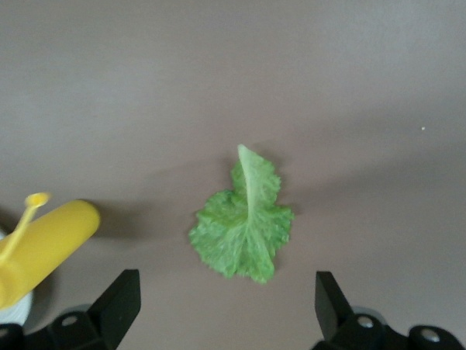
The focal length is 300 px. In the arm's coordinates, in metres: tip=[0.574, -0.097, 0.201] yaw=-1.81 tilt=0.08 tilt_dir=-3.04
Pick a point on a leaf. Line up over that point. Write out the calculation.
Leaf: at (240, 231)
Going straight down, the gripper lands at: (234, 189)
Gap right in the image ~ 0.006 m
Gap up in the image ~ -0.047 m
Image right, in the arm's axes = (cos(yaw), sin(yaw)) = (cos(-1.81), sin(-1.81)) = (-0.237, -0.972)
Image up, in the arm's axes = (-sin(yaw), cos(yaw)) = (0.972, -0.237)
Move = gap right * image right + gap up * image up = 0.006 * (-0.237, -0.972) + (-0.047) * (0.972, -0.237) = (-0.047, 0.005) m
Target = tip + move = (0.574, -0.097) + (-0.047, 0.005) = (0.527, -0.092) m
Length of the move = sqrt((-0.047)**2 + 0.005**2) = 0.047 m
Lined up before the move (within 0.02 m)? 0.047 >= 0.02, so no
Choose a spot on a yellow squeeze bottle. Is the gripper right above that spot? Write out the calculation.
Yellow squeeze bottle: at (33, 251)
Going straight down, the gripper lands at: (234, 189)
Gap right in the image ~ -0.161 m
Gap up in the image ~ -0.020 m
Image right, in the arm's axes = (cos(yaw), sin(yaw)) = (cos(-1.81), sin(-1.81)) = (-0.237, -0.972)
Image up, in the arm's axes = (-sin(yaw), cos(yaw)) = (0.972, -0.237)
Move = gap right * image right + gap up * image up = -0.161 * (-0.237, -0.972) + (-0.020) * (0.972, -0.237) = (0.019, 0.161) m
Target = tip + move = (0.574, -0.097) + (0.019, 0.161) = (0.593, 0.064) m
Length of the move = sqrt(0.019**2 + 0.161**2) = 0.162 m
Lined up (within 0.02 m)? 0.162 >= 0.02, so no
